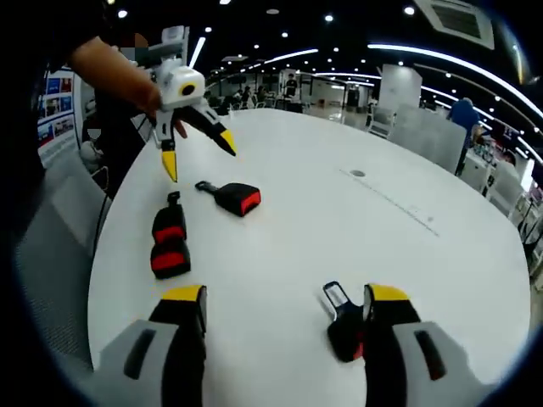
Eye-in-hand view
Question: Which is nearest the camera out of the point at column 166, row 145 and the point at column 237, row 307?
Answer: That would be the point at column 237, row 307.

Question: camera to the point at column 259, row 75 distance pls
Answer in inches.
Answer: About 203.8 inches from the camera.

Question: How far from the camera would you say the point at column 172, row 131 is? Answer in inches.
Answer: Around 9.1 inches.

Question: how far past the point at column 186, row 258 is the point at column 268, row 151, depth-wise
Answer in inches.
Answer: Something like 13.2 inches.

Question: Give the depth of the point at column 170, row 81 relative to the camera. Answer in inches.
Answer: Depth: 6.9 inches.

